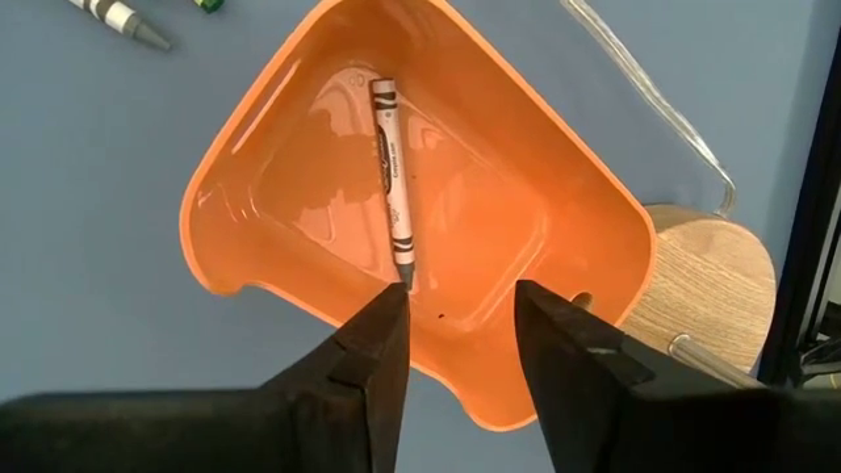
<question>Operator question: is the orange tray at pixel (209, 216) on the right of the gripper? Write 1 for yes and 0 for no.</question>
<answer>0</answer>
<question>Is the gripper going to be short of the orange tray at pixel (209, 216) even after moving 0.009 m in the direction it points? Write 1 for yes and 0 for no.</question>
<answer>1</answer>
